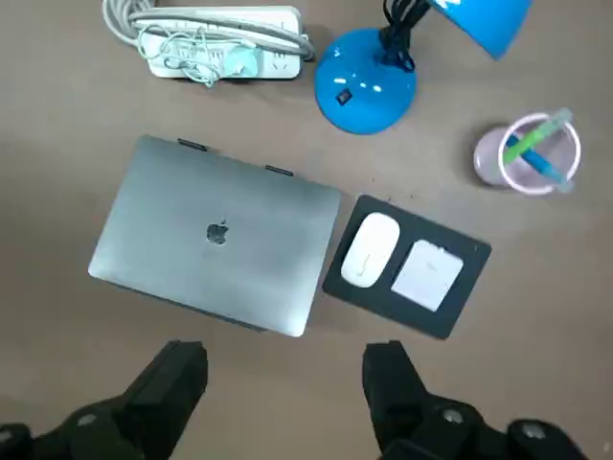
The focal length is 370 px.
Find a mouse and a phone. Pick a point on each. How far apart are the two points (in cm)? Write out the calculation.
Mouse: at (369, 249), depth ≈ 53.0 cm
Phone: at (425, 274), depth ≈ 53.6 cm
Difference in the image plane ≈ 9.1 cm
Depth difference = 53.6 - 53.0 = 0.6 cm
Straight-line distance = sqrt(difference in the image plane^2 + depth difference^2) = sqrt(9.1^2 + 0.6^2) = 9.1 cm
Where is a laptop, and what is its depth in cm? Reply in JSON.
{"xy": [215, 240], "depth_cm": 51.1}
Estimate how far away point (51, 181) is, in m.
0.591
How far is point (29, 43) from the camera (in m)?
0.556
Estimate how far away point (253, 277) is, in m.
0.503
